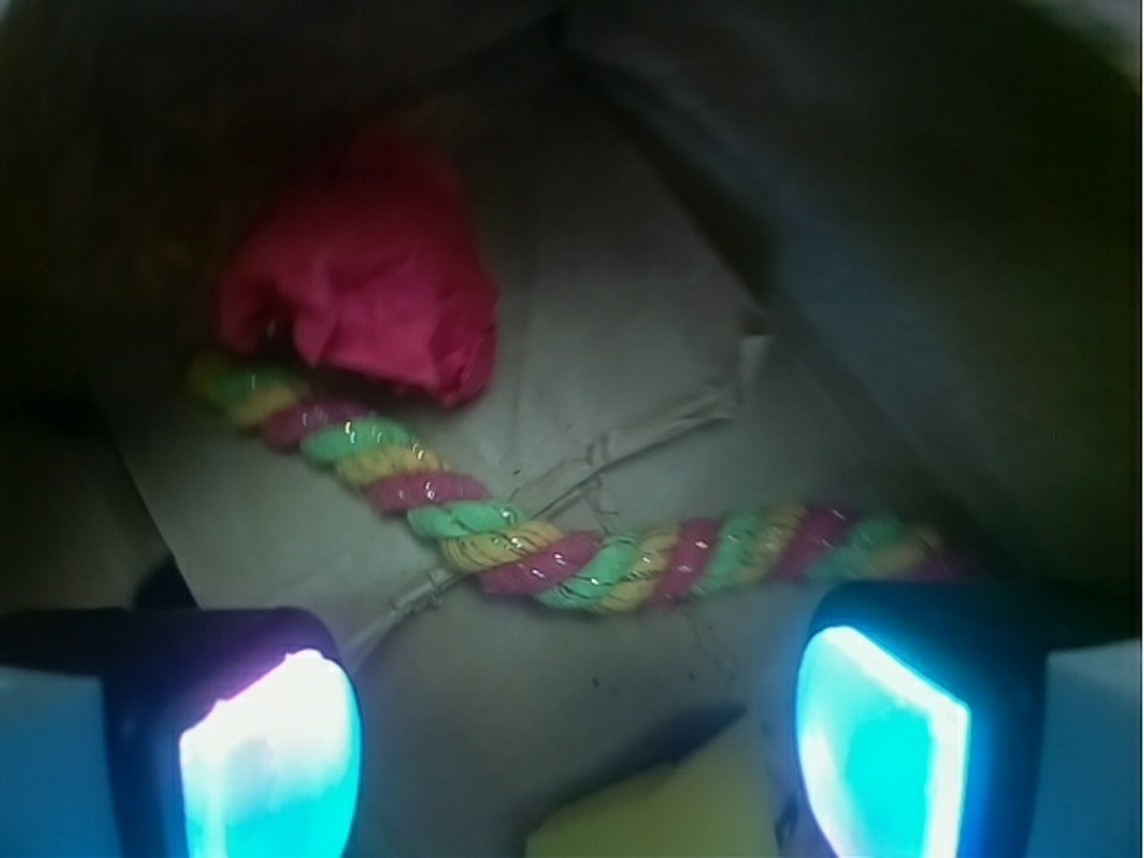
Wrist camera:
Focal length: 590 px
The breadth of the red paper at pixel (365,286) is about 4.9 centimetres.
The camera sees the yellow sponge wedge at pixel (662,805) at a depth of 12.4 centimetres.
